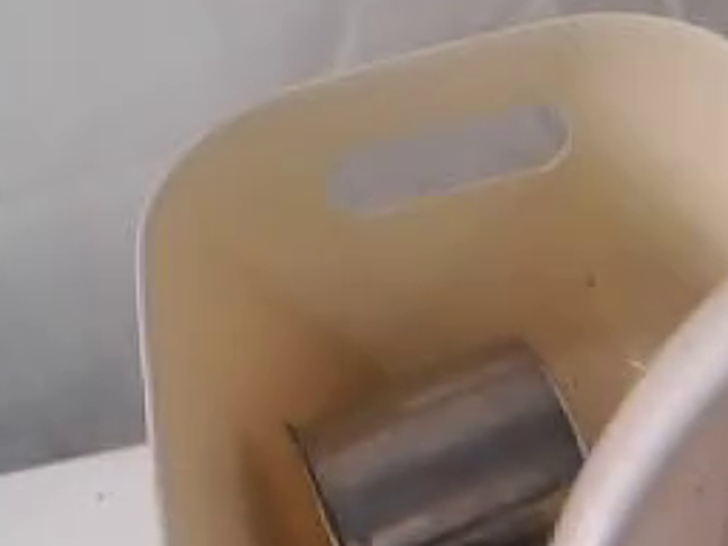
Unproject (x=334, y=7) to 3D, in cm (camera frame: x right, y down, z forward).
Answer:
(-1.0, -9.0, 48.0)

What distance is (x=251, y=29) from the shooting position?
0.48 m

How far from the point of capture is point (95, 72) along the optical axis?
19.41 inches

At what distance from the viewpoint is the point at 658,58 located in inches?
16.05

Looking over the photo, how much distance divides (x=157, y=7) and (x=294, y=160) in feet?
0.29

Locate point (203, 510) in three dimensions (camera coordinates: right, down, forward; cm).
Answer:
(-3.8, 5.7, 34.0)

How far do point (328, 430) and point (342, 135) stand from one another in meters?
0.09

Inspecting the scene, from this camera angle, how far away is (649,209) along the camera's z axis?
449mm

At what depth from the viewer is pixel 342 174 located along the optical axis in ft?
1.48

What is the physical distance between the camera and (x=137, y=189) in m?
0.53

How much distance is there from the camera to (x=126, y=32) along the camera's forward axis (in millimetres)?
482

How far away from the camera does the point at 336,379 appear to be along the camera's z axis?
1.571 ft

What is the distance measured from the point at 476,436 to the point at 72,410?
265 millimetres

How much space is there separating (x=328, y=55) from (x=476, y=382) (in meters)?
0.14

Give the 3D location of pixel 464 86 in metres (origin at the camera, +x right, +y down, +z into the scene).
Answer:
(0.030, -0.056, 0.420)

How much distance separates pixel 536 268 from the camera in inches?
18.77
